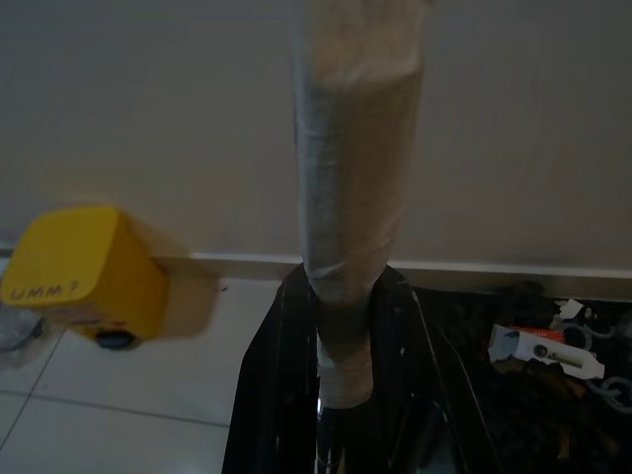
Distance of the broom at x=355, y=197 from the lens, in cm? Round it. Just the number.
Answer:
6
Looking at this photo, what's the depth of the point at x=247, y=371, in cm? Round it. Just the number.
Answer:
7
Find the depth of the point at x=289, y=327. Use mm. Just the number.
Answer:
69
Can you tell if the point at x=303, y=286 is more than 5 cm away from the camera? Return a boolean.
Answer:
true
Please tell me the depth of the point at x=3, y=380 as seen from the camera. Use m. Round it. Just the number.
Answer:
0.92
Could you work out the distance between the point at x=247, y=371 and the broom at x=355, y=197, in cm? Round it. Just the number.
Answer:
3
